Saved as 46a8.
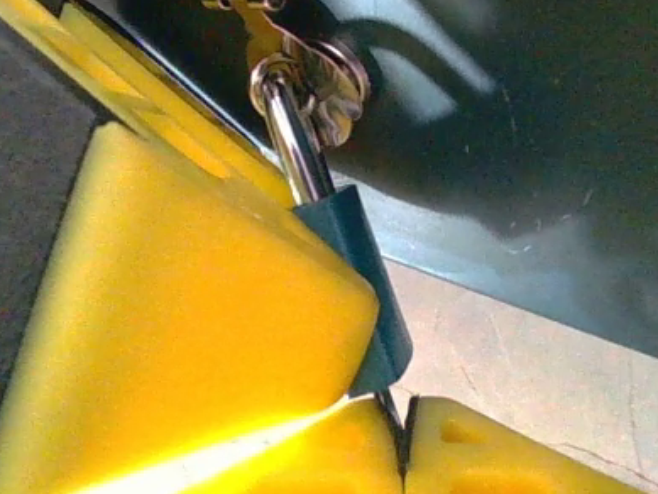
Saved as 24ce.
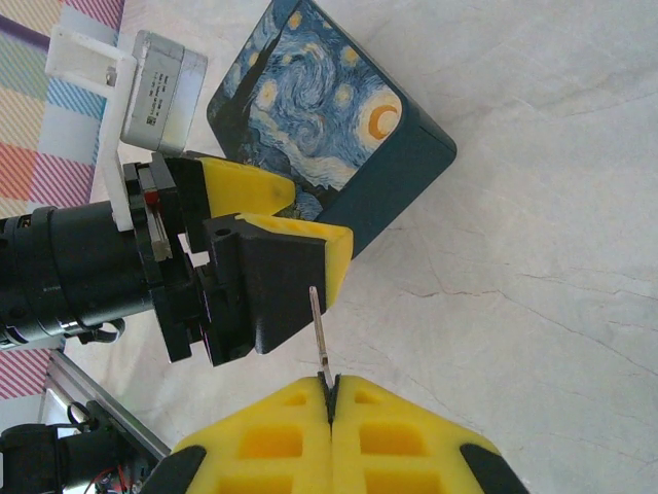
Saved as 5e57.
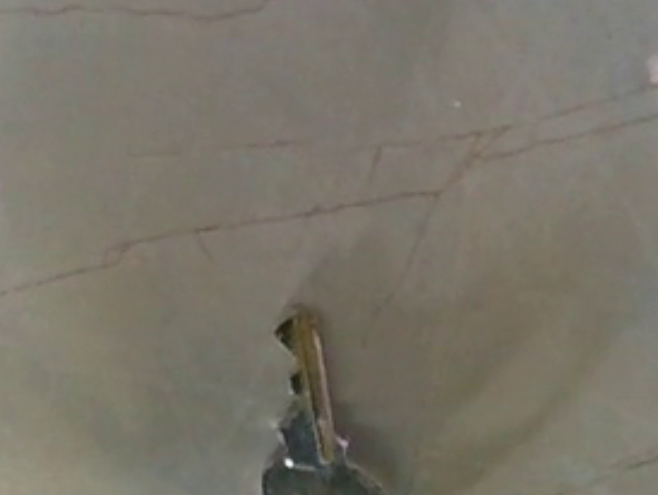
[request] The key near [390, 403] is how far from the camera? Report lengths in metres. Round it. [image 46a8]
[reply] It's roughly 0.09 m from the lens.
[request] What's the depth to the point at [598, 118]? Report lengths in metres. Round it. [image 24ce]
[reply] Estimated at 0.23 m.
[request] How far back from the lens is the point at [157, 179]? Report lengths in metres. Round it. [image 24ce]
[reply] Close to 0.19 m.
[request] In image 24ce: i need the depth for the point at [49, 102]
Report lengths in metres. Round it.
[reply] The depth is 0.70 m.
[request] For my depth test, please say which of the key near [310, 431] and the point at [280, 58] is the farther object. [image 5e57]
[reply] It's the key near [310, 431].
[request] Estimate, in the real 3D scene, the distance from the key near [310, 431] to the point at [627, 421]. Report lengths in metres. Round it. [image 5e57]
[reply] About 0.03 m.
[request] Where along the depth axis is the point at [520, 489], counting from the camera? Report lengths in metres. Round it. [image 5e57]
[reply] Approximately 0.10 m.
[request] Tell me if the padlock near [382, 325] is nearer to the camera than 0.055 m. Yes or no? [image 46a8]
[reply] No.
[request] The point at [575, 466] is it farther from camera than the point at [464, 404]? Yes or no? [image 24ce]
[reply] No.
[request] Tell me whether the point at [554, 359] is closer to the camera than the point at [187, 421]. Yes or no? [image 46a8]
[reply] No.
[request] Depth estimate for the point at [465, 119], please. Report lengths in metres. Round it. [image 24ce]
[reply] The depth is 0.28 m.
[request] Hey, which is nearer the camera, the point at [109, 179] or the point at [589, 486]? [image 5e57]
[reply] The point at [109, 179], by the look of it.
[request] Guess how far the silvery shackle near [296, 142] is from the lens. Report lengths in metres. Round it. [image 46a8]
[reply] Maybe 0.08 m.
